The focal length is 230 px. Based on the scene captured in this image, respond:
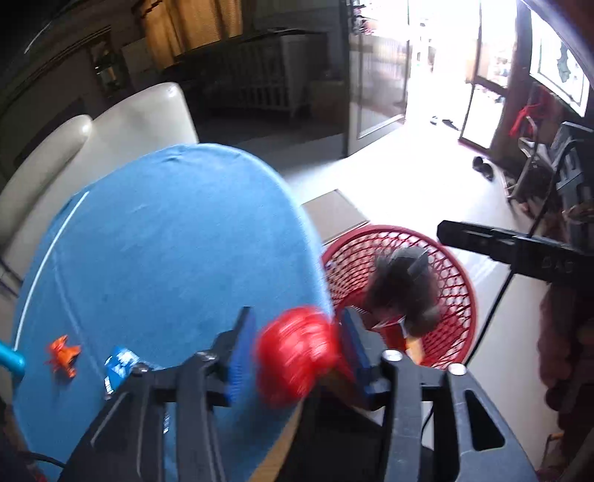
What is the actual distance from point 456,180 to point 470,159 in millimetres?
487

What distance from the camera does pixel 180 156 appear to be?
0.45 m

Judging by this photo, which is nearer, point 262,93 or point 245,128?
point 262,93

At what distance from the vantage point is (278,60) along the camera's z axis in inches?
49.02

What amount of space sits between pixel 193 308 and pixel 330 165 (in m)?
1.34

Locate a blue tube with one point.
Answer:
(11, 362)

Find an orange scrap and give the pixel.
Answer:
(63, 356)

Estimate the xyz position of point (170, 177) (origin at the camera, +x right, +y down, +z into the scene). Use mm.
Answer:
(-258, -159, 398)

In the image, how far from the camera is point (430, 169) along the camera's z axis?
1302 mm

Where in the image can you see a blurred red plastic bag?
[297,349]

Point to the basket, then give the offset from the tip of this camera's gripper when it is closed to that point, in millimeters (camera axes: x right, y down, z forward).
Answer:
[449, 267], offset (237, -15, 164)

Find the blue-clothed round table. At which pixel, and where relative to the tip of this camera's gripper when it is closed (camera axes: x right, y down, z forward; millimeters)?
(167, 241), offset (-188, -54, 163)

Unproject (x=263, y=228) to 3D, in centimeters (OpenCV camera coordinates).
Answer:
(-4.3, -3.3, 28.7)

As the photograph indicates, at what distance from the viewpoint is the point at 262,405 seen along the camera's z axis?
0.555ft

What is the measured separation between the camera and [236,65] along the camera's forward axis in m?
1.43

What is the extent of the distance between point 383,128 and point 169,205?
1750mm

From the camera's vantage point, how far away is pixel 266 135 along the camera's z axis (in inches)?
67.35

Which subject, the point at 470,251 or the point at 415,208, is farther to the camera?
the point at 415,208

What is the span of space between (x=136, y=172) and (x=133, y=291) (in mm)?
381

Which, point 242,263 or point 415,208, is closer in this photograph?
point 242,263

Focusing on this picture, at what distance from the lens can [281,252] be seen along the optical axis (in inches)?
10.36

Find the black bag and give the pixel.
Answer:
(405,289)

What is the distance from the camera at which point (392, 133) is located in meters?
1.61
